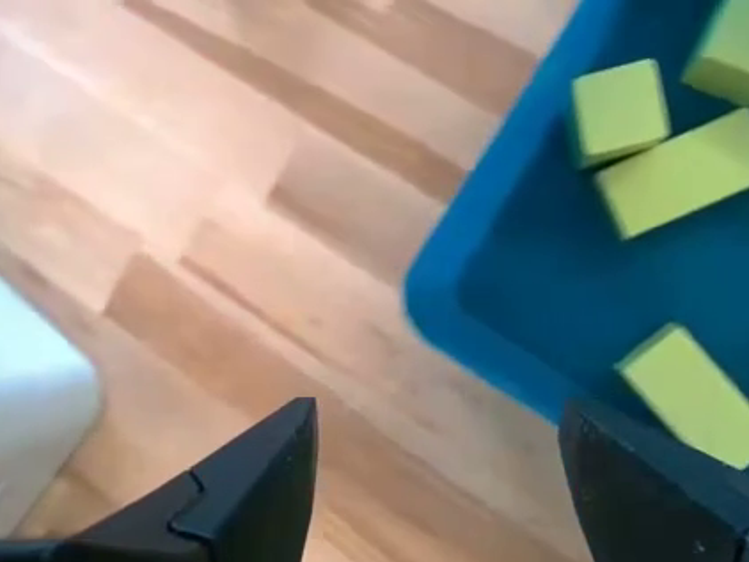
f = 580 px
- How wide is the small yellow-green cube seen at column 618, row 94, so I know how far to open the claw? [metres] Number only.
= 0.032
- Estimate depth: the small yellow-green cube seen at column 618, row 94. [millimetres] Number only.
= 209
